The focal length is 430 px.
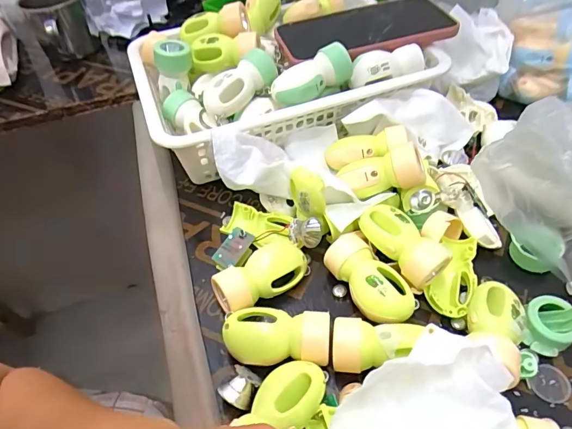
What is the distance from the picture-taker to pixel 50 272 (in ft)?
3.738

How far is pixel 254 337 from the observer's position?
26.9cm

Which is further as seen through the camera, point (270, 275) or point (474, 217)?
point (474, 217)

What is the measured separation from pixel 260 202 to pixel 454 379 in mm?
208

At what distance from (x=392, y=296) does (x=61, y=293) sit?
1.149 metres

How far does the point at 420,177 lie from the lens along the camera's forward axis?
0.320 m

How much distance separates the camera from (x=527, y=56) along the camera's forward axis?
0.426m

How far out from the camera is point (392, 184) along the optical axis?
32.3 cm

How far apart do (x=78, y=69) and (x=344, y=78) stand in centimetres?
35.9

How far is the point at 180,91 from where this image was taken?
0.382 m

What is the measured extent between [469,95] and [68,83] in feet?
1.518

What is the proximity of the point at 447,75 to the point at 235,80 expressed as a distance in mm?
241

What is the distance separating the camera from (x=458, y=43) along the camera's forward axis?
1.525ft

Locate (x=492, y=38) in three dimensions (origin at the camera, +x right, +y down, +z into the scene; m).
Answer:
(0.209, -0.177, 0.433)

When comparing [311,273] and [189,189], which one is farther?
[189,189]

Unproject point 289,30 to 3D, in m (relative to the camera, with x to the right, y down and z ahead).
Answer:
(0.003, -0.184, 0.427)

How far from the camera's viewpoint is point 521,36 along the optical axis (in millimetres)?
431

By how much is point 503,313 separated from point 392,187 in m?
0.114

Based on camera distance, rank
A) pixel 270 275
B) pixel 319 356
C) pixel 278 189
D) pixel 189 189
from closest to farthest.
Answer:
pixel 319 356
pixel 270 275
pixel 278 189
pixel 189 189

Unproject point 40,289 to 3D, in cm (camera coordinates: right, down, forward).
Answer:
(-66.6, 20.3, 116.2)

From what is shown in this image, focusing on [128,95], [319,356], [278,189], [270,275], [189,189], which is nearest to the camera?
[319,356]

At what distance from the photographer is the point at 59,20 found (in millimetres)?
508

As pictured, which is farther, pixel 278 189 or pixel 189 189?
pixel 189 189
